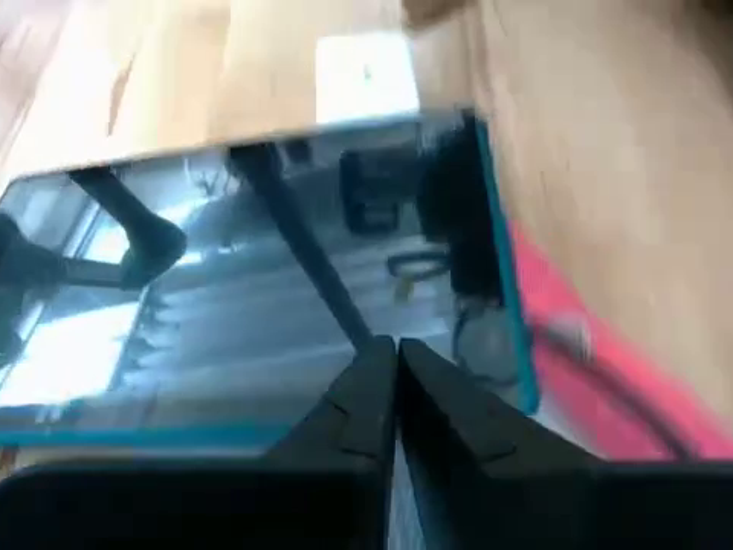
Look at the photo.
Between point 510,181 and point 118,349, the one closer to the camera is point 118,349.
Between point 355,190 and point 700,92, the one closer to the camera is point 355,190.
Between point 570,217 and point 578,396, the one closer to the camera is point 578,396.
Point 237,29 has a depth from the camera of 24.5 cm.
